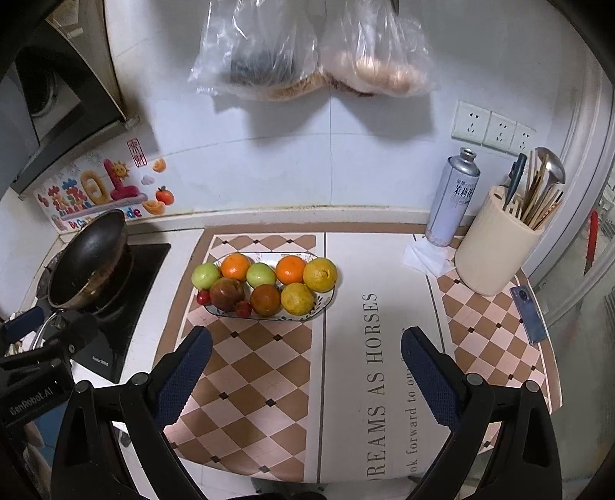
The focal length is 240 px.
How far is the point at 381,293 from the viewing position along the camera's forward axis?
0.457 meters

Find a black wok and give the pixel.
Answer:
(90, 262)

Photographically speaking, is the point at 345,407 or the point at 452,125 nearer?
the point at 345,407

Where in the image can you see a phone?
(529, 314)

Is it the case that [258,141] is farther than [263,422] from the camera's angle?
Yes

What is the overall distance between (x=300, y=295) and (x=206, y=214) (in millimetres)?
371

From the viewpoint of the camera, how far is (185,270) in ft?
1.723

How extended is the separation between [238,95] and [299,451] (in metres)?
0.604

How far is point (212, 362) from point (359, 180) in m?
0.486

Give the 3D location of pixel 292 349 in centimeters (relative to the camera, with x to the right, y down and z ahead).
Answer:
(-2.3, 15.3, 39.6)

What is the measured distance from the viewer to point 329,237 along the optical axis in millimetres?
565

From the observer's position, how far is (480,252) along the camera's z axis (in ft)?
1.273

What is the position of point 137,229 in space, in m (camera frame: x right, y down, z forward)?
(-0.547, -0.104, 0.625)

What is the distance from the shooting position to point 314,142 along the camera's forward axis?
44.1cm

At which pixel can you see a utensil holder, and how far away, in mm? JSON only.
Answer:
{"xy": [496, 246], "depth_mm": 345}

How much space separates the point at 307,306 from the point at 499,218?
15.21 inches

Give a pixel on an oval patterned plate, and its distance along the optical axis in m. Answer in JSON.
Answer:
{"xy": [327, 298], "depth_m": 0.431}

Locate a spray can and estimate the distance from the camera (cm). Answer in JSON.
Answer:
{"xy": [452, 200], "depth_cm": 42.4}

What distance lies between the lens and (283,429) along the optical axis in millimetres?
305

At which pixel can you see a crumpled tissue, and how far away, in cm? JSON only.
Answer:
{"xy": [427, 255], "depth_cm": 49.0}

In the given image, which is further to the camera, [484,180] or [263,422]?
[484,180]

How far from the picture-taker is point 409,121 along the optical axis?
0.382 m

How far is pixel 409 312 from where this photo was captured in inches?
16.62
